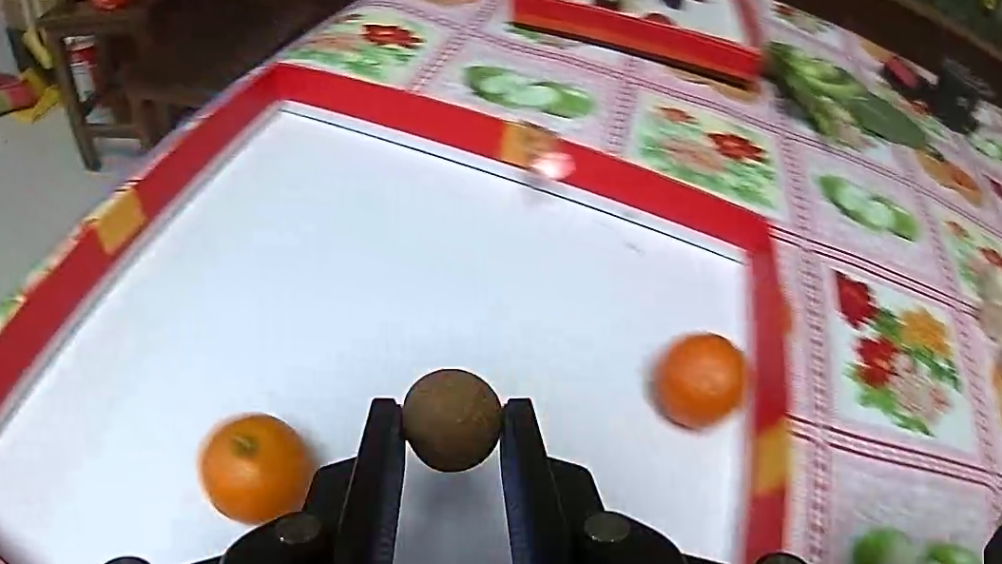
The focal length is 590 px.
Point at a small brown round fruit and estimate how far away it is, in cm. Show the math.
Location: (449, 408)
Endpoints: (451, 369), (451, 472)
Size in pixels = 472 - 369 = 103 px
True size: about 2.1 cm
Distance = focal length * true size / size in pixels = 590 * 2.1 / 103 = 12.0 cm
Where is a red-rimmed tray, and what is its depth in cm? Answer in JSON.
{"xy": [665, 39], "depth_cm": 39.1}
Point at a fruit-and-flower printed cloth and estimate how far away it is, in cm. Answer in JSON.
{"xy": [914, 446], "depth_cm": 19.6}
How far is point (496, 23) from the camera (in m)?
0.423
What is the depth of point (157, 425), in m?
0.176
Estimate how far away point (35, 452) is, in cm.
16.0
